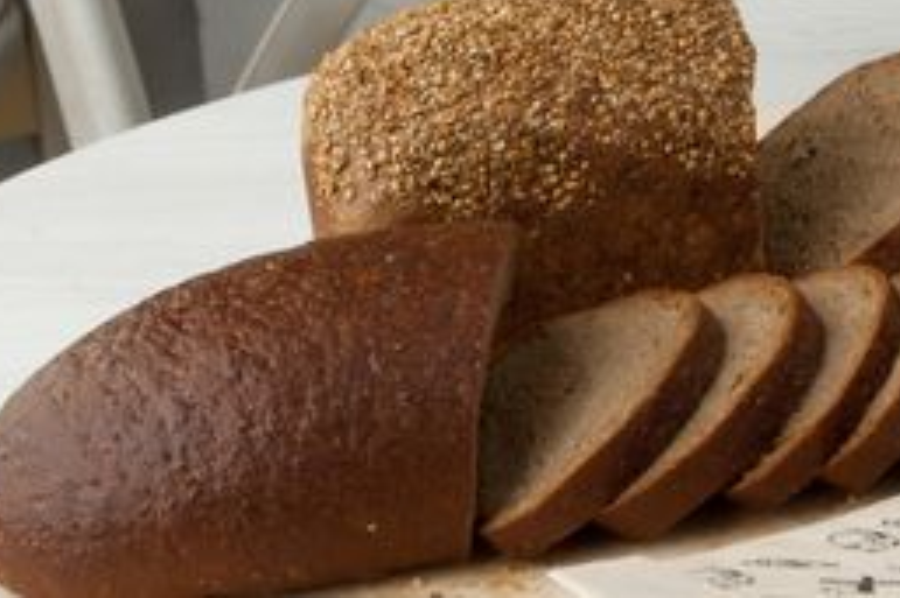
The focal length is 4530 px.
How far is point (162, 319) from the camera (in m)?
1.34
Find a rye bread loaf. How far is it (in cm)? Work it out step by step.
Location: (555, 127)
Edge pixels: (306, 117), (754, 138)
Size in the image = √((754 - 306)² + (138 - 117)²) = 448 px
Actual size ≈ 14.5 cm
Depth = focal length × actual size / size in the image = 4530 × 14.5 / 448 = 146.6 cm
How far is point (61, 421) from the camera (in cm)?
132.1
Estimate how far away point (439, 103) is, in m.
1.45
